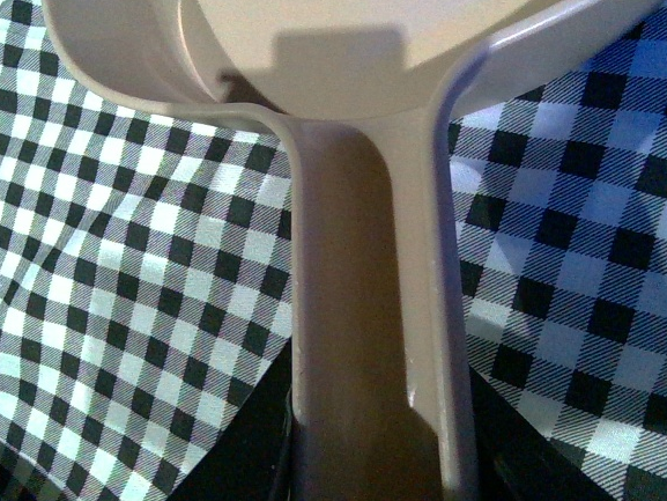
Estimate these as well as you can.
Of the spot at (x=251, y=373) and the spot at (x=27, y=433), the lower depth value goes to the spot at (x=251, y=373).
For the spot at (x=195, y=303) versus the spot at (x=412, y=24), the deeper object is the spot at (x=195, y=303).
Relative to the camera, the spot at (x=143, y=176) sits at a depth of 19 cm.
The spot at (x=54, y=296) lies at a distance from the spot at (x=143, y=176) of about 7 cm.
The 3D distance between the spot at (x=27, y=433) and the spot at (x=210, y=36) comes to 19 cm.
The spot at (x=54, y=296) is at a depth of 20 cm.
